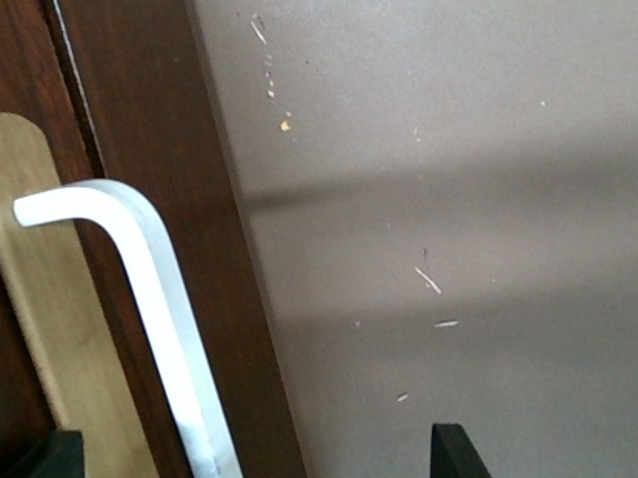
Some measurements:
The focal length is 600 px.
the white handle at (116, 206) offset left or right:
left by 3.1 cm
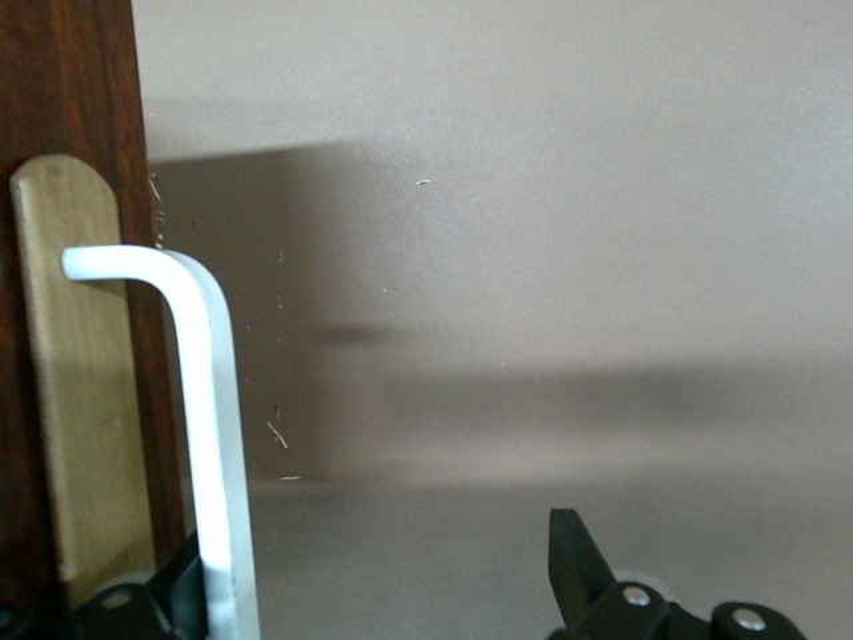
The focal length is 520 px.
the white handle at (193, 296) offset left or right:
left by 4.0 cm
